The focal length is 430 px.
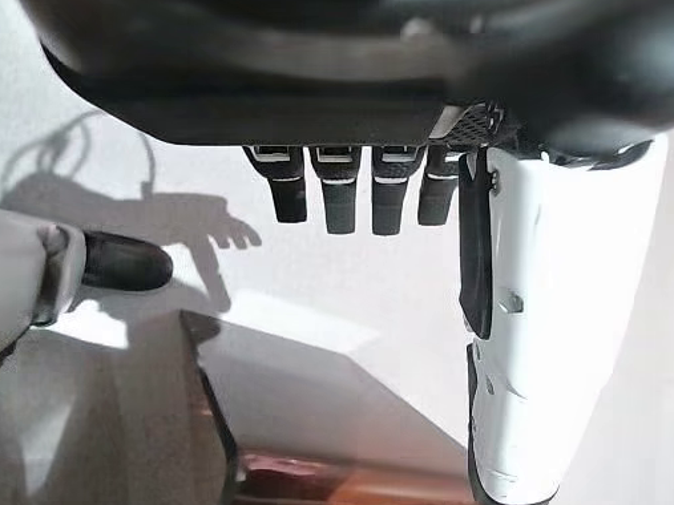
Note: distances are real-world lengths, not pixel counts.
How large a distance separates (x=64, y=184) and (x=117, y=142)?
80 mm

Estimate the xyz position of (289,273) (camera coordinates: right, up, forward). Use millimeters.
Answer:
(-73, -32, 677)

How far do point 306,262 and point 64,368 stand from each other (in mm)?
335

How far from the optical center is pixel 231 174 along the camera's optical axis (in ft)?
2.104

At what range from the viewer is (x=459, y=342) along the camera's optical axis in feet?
2.669

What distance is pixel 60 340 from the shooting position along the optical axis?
495 millimetres

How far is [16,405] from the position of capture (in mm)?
468

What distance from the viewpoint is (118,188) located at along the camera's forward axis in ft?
1.895

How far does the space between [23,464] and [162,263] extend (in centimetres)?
24.6

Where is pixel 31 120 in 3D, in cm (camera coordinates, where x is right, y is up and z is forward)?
(-35.5, 15.4, 53.8)

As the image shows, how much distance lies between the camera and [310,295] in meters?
0.691

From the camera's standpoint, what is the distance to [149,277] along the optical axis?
54.6cm

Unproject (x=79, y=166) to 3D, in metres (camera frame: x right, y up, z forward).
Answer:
(-0.312, 0.104, 0.558)

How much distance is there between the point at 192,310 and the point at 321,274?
200 mm

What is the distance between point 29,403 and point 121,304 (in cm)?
12.9

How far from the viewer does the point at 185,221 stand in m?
0.612

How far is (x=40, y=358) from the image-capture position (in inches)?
19.04
